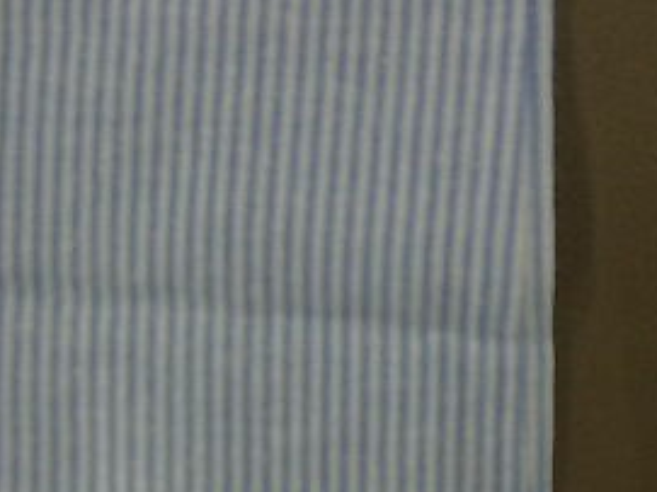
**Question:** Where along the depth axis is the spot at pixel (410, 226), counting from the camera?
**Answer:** 0.143 metres

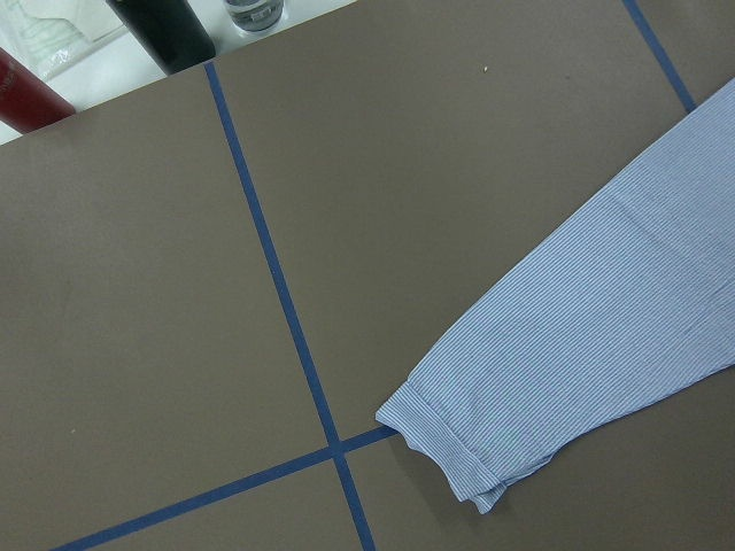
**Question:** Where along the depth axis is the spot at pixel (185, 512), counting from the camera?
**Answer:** 0.452 metres

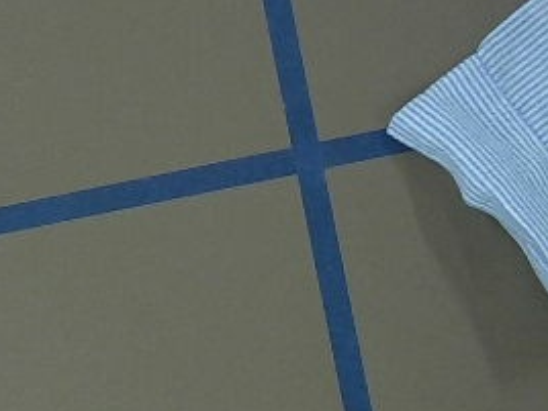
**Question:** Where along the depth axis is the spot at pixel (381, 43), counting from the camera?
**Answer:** 0.349 metres

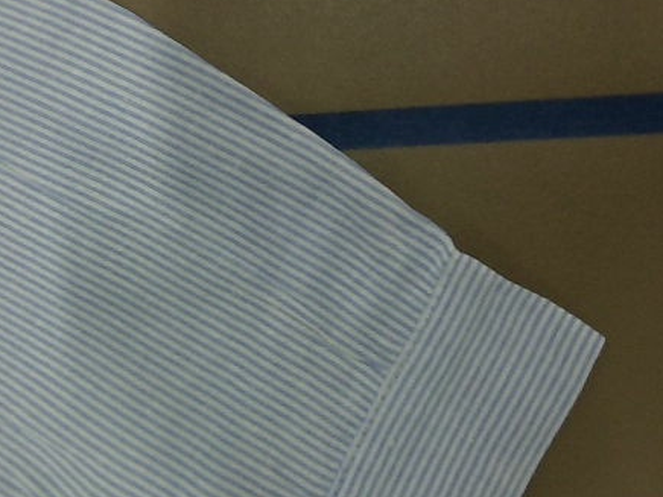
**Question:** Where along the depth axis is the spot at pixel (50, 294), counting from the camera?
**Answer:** 0.187 metres

